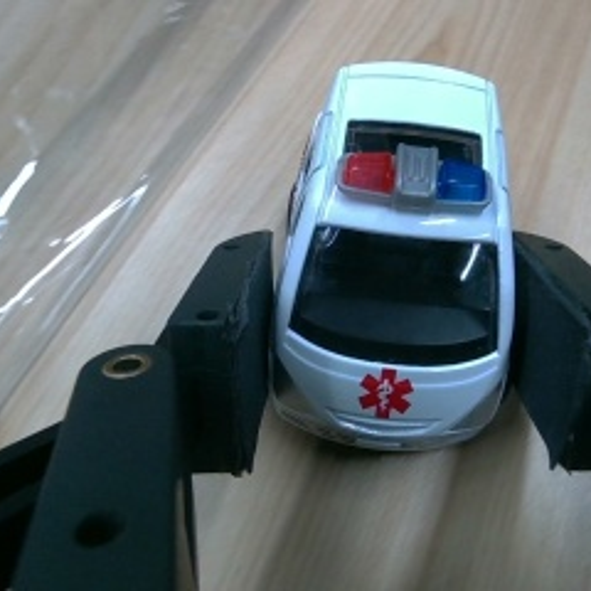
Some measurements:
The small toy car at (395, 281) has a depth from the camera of 8.8 centimeters.
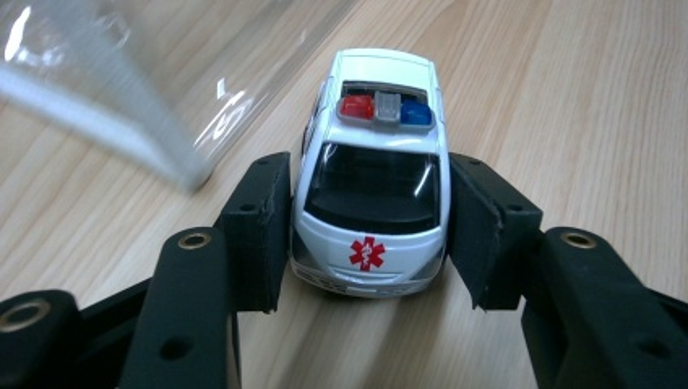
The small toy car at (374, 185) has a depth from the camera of 8.8 centimeters.
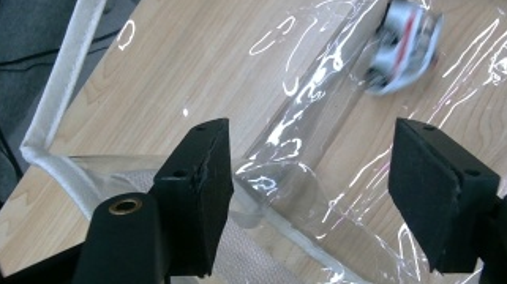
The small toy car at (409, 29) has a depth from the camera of 24.0 centimeters.
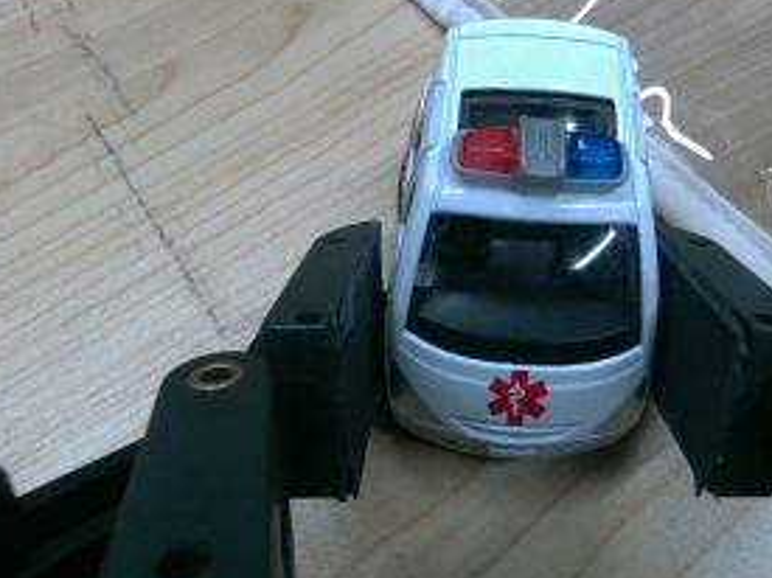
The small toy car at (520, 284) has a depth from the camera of 8.6 centimeters.
